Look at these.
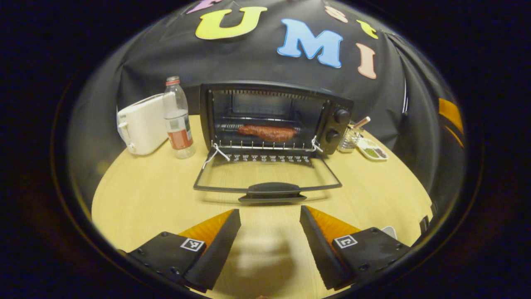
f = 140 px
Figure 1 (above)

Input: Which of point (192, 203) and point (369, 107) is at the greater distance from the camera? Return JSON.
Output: {"estimate": "point (369, 107)"}
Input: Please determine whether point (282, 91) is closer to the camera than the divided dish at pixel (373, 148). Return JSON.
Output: {"estimate": true}
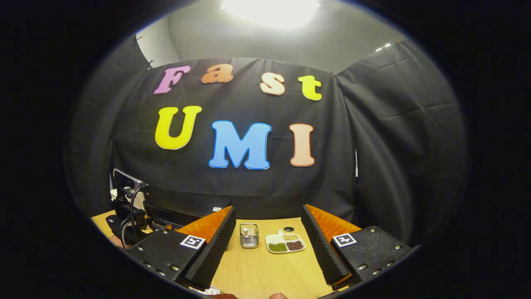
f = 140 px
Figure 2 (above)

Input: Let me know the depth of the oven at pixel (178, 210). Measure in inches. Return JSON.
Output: {"estimate_in": 13.4}
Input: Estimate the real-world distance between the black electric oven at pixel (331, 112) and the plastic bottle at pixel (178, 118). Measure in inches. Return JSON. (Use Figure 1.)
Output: {"estimate_in": 14.1}
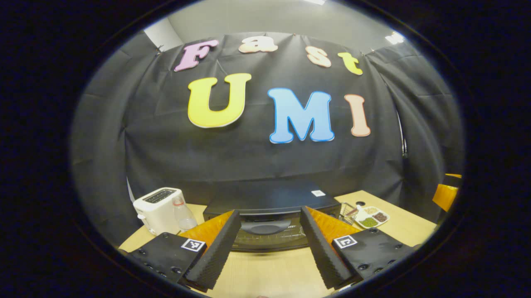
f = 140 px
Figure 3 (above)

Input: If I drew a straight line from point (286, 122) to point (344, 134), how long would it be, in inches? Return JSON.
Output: {"estimate_in": 15.2}
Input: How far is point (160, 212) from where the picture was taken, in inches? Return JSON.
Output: {"estimate_in": 12.0}
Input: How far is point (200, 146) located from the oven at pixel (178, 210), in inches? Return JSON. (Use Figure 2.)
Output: {"estimate_in": 16.8}
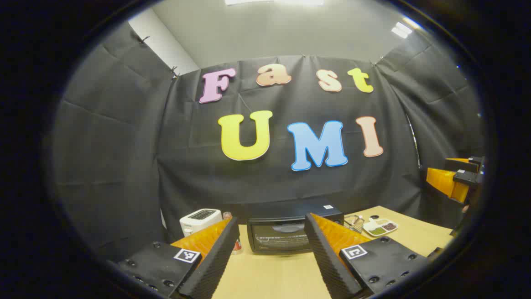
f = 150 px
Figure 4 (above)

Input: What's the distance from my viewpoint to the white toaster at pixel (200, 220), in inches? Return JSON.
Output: {"estimate_in": 20.7}
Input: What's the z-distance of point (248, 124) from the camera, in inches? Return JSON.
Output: {"estimate_in": 37.0}
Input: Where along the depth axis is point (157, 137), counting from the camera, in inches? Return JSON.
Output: {"estimate_in": 35.3}
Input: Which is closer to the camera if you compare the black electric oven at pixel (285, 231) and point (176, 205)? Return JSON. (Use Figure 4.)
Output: {"estimate": "black electric oven at pixel (285, 231)"}
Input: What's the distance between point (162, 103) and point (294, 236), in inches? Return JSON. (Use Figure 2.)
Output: {"estimate_in": 45.9}
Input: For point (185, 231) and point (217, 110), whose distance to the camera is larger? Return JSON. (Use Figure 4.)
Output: {"estimate": "point (217, 110)"}
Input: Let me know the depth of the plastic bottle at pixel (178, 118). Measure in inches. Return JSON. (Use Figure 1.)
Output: {"estimate_in": 9.7}
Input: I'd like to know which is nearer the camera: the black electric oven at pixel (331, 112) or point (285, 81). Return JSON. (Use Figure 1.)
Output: {"estimate": "black electric oven at pixel (331, 112)"}
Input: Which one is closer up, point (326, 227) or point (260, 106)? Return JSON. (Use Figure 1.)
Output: {"estimate": "point (326, 227)"}
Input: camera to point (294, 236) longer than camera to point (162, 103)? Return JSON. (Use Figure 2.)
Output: {"estimate": false}
